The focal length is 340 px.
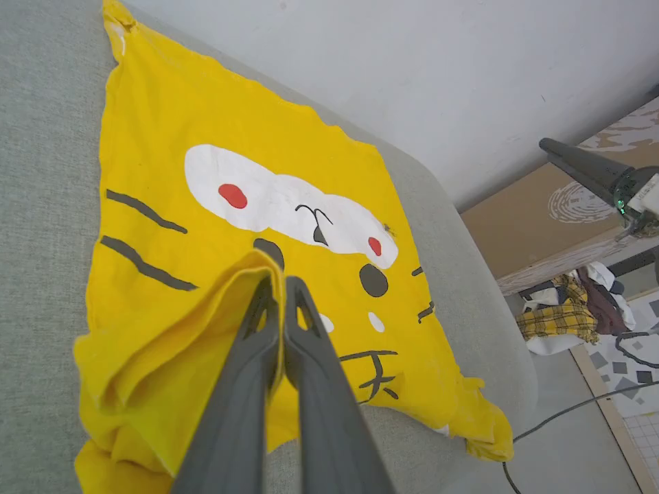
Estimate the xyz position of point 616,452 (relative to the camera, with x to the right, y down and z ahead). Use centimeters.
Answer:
(120.4, 86.5, 150.5)

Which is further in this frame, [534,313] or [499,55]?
[534,313]

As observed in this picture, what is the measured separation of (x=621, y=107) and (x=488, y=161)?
365 mm

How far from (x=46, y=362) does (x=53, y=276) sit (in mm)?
39

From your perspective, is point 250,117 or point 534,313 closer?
point 250,117

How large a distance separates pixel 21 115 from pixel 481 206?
1.10 metres

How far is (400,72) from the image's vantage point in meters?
0.66

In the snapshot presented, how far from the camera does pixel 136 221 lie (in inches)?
7.11

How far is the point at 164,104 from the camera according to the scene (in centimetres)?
23.9

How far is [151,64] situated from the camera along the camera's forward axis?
0.25 meters

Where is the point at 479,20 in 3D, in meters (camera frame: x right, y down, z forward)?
(0.263, -0.397, 0.603)

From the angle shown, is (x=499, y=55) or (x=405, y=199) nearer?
(x=405, y=199)

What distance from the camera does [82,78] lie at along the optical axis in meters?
0.21

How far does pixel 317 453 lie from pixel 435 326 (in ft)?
1.00

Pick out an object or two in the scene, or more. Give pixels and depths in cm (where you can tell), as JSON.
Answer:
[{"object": "cardboard box", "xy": [548, 226], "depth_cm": 92.4}, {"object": "cable", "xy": [576, 409]}]

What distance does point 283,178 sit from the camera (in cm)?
28.9

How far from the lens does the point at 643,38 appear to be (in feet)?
2.46

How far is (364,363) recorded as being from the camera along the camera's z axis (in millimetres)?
234
